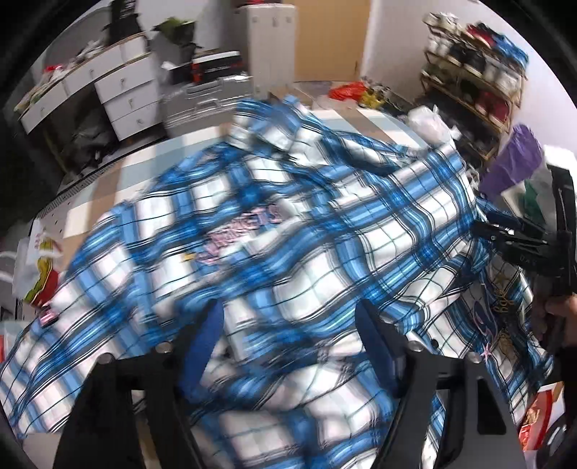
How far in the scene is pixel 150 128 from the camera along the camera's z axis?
0.989 meters

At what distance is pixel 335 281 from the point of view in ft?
0.606

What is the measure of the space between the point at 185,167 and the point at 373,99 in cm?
140.8

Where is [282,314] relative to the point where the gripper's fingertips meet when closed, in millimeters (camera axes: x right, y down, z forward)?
(-6, 19, 42)

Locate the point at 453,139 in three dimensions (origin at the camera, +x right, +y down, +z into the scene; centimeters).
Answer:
(88.9, -58.1, 84.9)

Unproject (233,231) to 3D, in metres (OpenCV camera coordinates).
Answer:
(-0.056, -0.016, 0.219)

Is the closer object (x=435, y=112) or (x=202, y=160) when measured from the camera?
(x=202, y=160)

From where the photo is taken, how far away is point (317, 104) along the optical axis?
123.3cm

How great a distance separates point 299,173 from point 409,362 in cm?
23.9

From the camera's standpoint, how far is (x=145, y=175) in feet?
0.902

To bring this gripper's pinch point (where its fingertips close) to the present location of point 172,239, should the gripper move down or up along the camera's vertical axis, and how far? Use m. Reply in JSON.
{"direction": "up", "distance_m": 0.043}

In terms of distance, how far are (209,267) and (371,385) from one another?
173 millimetres

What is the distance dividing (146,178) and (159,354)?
304 millimetres

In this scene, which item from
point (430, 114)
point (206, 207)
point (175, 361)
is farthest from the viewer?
point (430, 114)

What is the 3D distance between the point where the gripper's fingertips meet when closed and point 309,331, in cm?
4.8

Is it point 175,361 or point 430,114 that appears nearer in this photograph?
point 175,361

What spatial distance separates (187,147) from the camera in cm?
30.9

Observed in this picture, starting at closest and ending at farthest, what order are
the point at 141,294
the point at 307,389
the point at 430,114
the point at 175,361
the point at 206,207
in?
the point at 175,361, the point at 307,389, the point at 141,294, the point at 206,207, the point at 430,114

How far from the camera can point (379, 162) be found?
10.34 inches

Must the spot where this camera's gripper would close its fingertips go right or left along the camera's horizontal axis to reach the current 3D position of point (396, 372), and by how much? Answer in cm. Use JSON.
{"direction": "right", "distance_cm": 3.6}

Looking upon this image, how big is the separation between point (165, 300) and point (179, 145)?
0.894 ft

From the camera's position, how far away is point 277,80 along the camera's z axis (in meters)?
1.003

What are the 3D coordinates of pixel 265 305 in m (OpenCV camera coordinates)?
(-0.020, 0.048, 0.178)

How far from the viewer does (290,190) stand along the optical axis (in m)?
0.244

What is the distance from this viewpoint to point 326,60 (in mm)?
1332

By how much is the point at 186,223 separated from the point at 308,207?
0.437 feet
